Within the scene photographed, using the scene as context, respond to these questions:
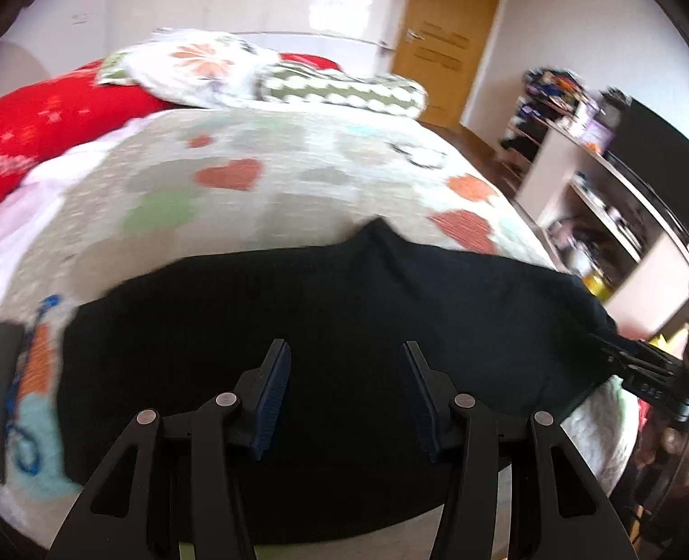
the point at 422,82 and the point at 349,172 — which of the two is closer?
the point at 349,172

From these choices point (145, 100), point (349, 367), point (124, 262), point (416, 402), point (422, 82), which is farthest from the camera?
point (422, 82)

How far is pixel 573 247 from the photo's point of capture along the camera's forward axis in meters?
1.10

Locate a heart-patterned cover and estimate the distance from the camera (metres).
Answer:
(238, 175), 0.320 metres

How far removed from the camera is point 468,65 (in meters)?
2.13

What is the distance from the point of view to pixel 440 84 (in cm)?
232.0

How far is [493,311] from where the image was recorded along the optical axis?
8.73 inches

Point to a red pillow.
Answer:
[43,116]

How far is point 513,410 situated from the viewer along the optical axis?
0.544ft

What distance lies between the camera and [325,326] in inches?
7.30

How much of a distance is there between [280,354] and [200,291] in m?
0.11

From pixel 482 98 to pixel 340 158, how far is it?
3005 mm

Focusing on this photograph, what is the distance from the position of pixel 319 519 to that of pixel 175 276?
0.19 m

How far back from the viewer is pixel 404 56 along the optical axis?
6.764ft

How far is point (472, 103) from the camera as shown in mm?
2460

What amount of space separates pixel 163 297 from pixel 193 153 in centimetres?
28.6

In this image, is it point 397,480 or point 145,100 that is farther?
point 145,100

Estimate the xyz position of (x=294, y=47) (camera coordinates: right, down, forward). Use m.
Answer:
(-0.358, -1.666, 1.462)

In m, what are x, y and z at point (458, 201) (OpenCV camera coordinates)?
(0.158, -0.109, 0.355)
